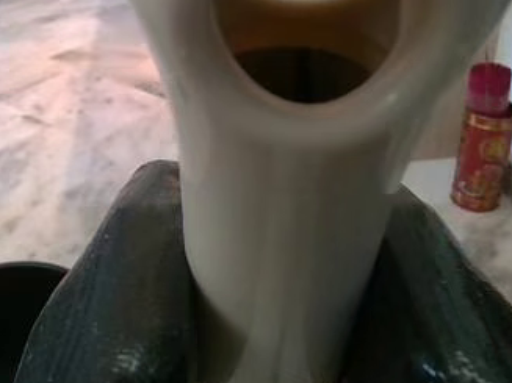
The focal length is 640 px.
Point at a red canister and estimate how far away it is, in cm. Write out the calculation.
Pixel: (484, 135)
Edges: (461, 133), (510, 140)
Size in the image = √((510 − 461)² + (140 − 133)²) = 49 px
Physical size ≈ 9.0 cm
Depth = focal length × physical size ÷ size in the image = 640 × 9.0 ÷ 49 = 117.6 cm
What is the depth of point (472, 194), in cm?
128.4
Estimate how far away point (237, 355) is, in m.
0.07
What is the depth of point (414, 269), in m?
0.07
